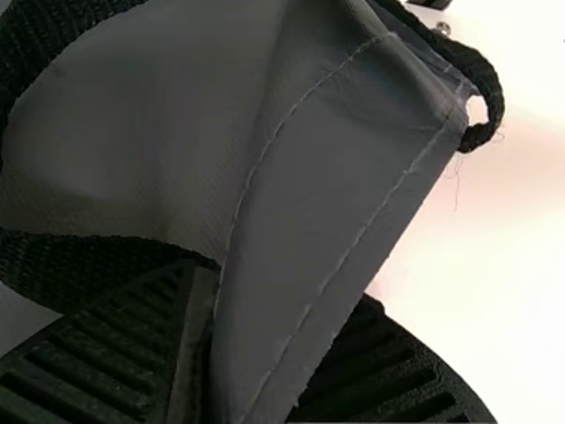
* **pixel <523, 125> distance to camera:** 52.6 cm
* **farther one between pixel <463, 327> and pixel <411, 8>:** Pixel <411, 8>
* **distance from pixel <537, 334> to pixel <556, 271>:** 6.3 cm
* **closer to viewer pixel <382, 274> vs pixel <556, 271>:** Pixel <382, 274>
* **extra camera distance pixel <526, 90> compared to pixel <537, 334>:** 7.8 cm
* **pixel <523, 125> to pixel <382, 274> dist:** 21.8 cm
